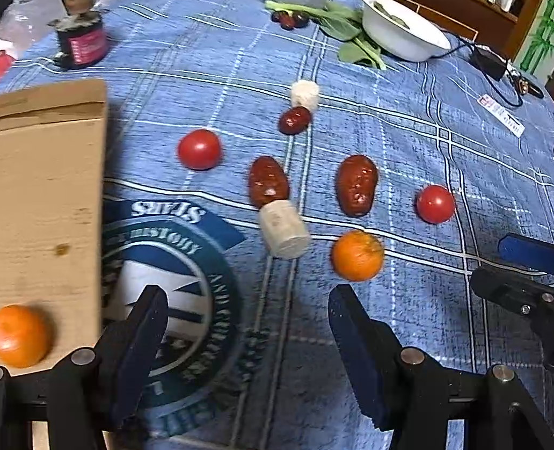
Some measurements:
In this picture, how far from the camera is pixel (485, 277) in centimeters?
Answer:
15.0
Estimate the distance that separates the dark jar at (81, 38) and pixel (490, 296). In centimeters, please.
Answer:
42.0
Find the depth of the dark jar at (81, 38). In centimeters, please.
Answer:
26.9
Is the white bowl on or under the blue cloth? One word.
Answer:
On
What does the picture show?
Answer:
Small red, brown, orange and pale objects are scattered on a blue patterned cloth, with black gripper fingers in front and a cardboard-coloured box at the left.
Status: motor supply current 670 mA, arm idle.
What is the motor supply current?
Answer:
The motor supply current is 670 mA.
